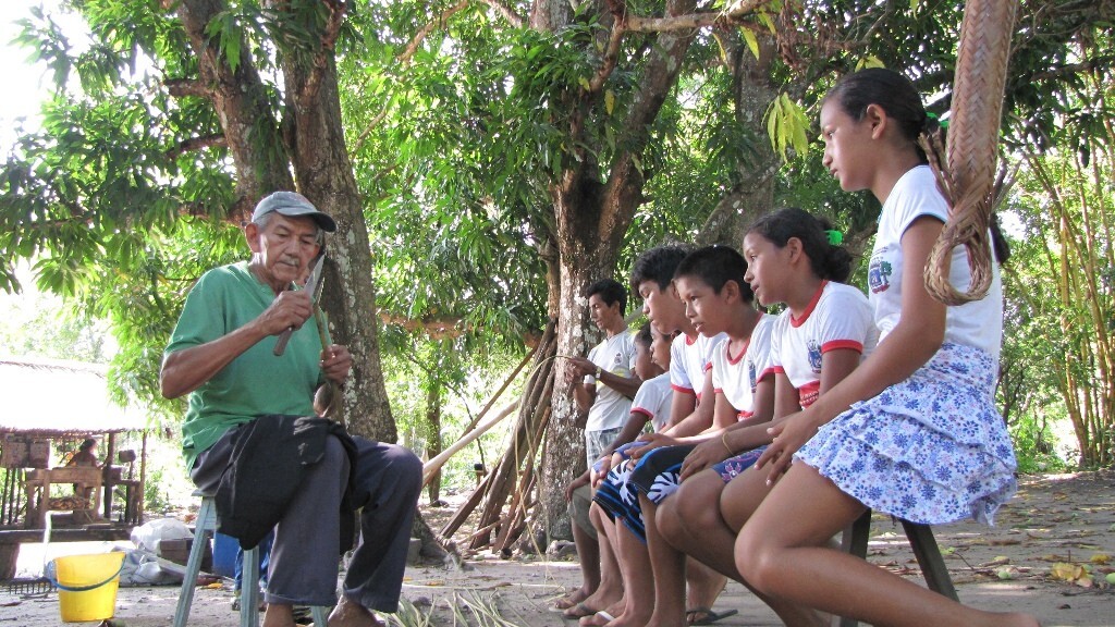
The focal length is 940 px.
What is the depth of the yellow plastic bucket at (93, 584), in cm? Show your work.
Opposite edges: (102, 552), (102, 626)
True size ≈ 29.6 cm
Size in the image = 626 − 552 = 74 px
Depth = focal length × true size ÷ size in the image = 940 × 29.6 ÷ 74 = 376.0 cm
